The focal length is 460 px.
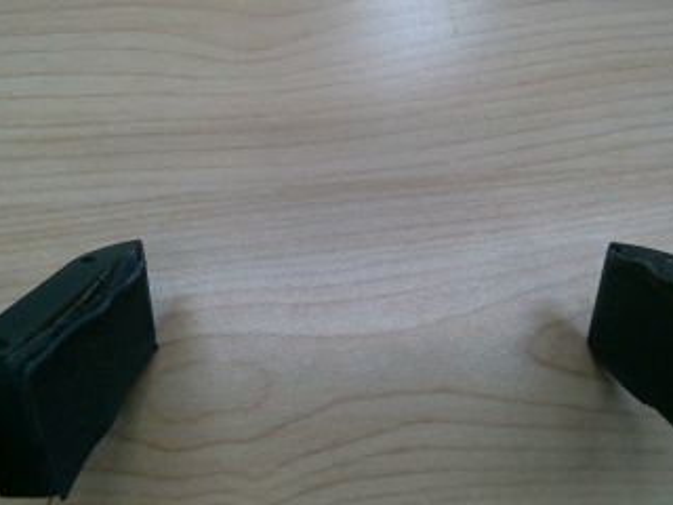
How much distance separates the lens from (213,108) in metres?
0.124

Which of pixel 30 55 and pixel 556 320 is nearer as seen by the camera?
pixel 556 320

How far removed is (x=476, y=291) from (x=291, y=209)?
47mm

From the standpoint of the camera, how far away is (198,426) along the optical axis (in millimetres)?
90

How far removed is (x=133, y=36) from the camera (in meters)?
0.135

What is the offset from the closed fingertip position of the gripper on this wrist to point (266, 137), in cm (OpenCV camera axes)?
(-2.5, -3.2, 0.8)

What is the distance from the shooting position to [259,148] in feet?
0.388

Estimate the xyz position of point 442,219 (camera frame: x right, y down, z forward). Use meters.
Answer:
(0.025, -0.008, 0.110)

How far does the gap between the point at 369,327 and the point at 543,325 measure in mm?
38

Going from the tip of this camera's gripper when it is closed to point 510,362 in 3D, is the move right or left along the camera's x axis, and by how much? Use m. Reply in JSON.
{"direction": "right", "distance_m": 0.029}

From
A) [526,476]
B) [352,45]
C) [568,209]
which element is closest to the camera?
[526,476]

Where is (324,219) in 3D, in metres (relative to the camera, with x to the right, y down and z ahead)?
(-0.003, -0.008, 0.110)

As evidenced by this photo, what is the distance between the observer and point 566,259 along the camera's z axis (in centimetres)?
10.6

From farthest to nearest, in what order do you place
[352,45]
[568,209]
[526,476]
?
[352,45] > [568,209] > [526,476]

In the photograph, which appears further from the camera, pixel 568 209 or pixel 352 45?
pixel 352 45

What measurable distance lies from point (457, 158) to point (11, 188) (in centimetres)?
11.4

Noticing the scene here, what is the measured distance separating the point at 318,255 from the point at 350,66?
2.36 inches

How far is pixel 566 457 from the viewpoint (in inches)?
3.48

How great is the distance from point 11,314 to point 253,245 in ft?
0.173

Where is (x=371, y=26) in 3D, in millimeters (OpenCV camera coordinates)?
(10, -68, 138)

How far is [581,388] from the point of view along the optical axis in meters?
0.094

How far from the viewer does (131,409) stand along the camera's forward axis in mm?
91

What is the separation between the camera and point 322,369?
0.312ft

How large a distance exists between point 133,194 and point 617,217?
118 millimetres

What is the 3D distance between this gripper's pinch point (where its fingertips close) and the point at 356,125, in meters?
0.037

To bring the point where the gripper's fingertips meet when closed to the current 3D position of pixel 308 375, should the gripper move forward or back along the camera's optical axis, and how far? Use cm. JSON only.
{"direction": "back", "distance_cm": 1.7}

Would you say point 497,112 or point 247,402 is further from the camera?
point 497,112
